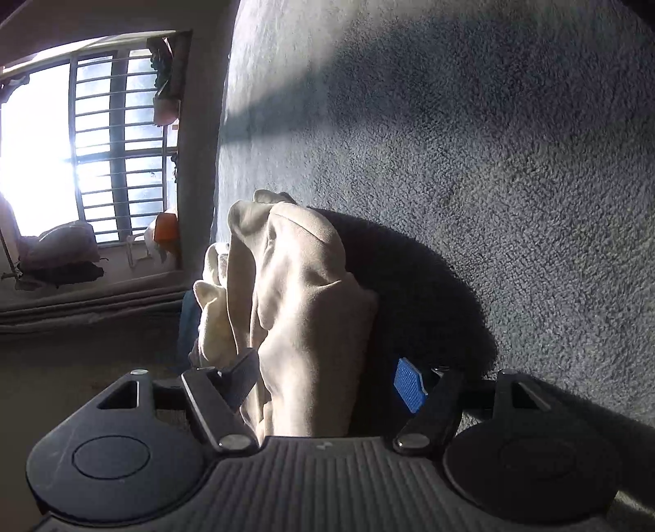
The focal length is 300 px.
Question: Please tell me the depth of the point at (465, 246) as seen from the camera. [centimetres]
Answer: 11.9

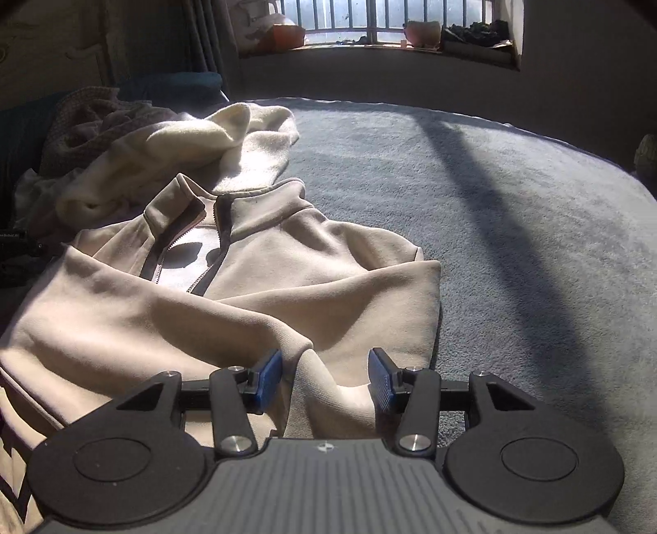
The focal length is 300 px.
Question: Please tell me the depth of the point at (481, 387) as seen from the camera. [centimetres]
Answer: 7.6

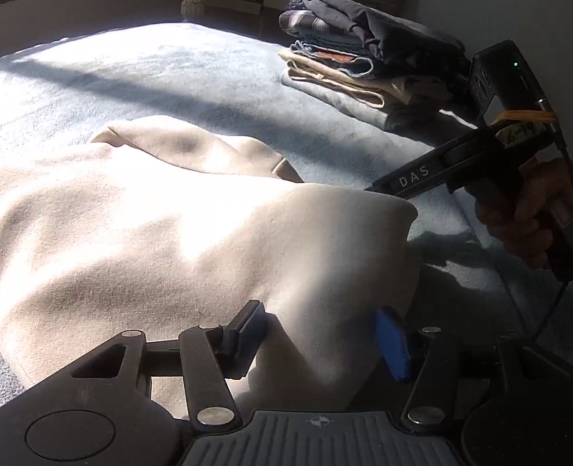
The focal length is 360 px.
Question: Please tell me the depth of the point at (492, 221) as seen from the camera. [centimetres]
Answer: 23.7

